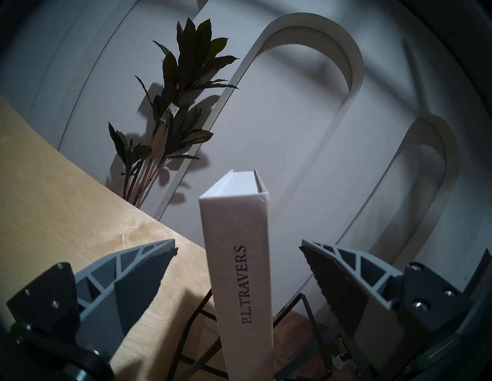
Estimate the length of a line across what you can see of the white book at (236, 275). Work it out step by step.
True size ~ 2.9 cm
Endpoints: (210, 276), (270, 275)
Size in pixels = sqrt((270 - 210)**2 + (276 - 275)**2) = 60 px
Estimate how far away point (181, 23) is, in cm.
133.0
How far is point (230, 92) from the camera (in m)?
1.378
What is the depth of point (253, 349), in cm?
9.5
